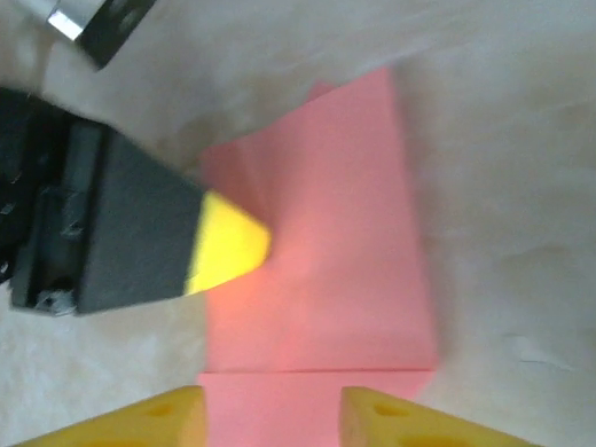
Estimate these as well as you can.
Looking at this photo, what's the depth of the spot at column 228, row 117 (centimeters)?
Approximately 20.0 centimeters.
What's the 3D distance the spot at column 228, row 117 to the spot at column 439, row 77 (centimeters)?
Approximately 9.1 centimeters.
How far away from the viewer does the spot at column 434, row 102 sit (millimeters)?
Approximately 152 millimeters.
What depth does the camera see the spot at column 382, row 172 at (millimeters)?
Approximately 159 millimeters.
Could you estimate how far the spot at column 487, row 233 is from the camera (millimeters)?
Approximately 140 millimeters.
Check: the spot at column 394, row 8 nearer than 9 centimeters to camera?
No.
